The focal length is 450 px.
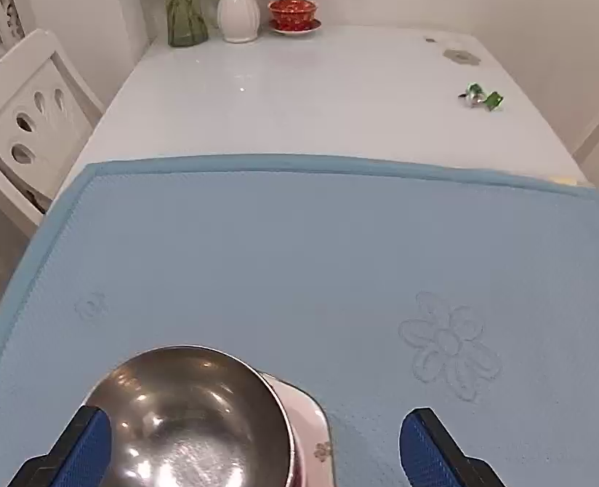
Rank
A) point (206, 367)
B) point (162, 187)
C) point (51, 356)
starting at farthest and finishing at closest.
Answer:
point (162, 187) > point (51, 356) > point (206, 367)

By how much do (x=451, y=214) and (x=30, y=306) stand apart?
0.47 metres

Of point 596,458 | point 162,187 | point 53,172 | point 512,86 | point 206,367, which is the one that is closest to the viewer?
point 206,367

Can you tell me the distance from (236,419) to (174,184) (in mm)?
370

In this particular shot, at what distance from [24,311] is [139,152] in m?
0.28

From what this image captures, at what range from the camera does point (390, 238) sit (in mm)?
464

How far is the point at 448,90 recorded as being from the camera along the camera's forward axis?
73.7 centimetres

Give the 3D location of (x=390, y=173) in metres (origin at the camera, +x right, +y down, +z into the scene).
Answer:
(0.112, -0.086, 0.537)

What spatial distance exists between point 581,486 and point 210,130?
0.61m

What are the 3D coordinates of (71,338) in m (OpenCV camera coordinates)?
(-0.212, 0.086, 0.372)

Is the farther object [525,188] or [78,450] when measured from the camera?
[525,188]

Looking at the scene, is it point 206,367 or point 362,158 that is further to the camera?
point 362,158

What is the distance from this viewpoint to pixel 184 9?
837mm

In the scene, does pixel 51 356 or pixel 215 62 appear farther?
pixel 215 62

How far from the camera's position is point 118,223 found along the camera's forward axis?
47.8cm

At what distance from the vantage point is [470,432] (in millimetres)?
319

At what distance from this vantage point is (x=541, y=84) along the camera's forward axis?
3.430ft

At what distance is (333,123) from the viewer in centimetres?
63.5

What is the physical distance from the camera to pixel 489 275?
0.43 meters

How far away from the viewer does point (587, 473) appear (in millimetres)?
284

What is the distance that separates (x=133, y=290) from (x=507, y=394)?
36.1cm

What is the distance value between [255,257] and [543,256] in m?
0.32

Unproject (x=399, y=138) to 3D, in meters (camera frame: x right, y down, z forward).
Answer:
(0.142, -0.149, 0.611)
